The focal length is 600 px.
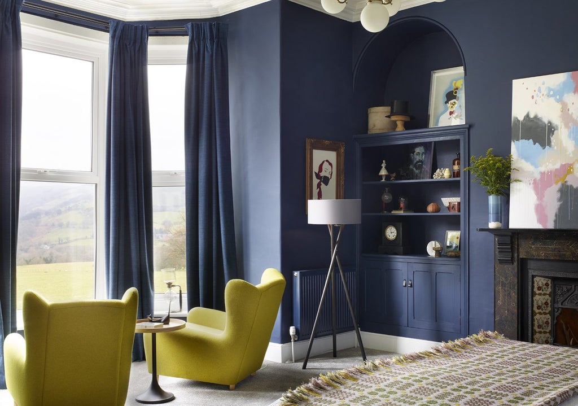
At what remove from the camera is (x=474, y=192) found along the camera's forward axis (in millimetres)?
5156

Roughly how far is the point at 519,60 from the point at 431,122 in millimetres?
1077

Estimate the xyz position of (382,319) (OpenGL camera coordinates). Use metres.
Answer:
(0.90, -1.13, -5.79)

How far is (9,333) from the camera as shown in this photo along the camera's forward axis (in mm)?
4625

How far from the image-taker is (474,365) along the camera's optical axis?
241 cm

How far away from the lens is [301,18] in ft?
18.1

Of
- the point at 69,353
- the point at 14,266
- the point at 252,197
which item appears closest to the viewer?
the point at 69,353

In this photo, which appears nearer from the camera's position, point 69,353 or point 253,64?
point 69,353

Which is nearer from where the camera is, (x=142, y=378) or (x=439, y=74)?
(x=142, y=378)

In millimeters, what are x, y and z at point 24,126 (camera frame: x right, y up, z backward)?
(-2247, 652, -5078)

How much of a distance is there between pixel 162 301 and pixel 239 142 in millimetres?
1669

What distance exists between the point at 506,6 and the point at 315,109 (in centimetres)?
186

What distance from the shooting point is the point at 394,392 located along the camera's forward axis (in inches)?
79.7

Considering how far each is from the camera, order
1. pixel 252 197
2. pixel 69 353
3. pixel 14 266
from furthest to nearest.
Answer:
1. pixel 252 197
2. pixel 14 266
3. pixel 69 353

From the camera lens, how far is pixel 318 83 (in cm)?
566

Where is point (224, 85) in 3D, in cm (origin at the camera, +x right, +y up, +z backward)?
(-60, 109, -555)

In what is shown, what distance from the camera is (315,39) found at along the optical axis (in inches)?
222

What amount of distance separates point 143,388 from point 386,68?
390cm

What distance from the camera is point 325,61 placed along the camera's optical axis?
18.8 ft

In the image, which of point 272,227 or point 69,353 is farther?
point 272,227

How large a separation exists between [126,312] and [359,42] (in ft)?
12.1

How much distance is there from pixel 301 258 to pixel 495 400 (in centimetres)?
359

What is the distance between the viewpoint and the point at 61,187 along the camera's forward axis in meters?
5.27
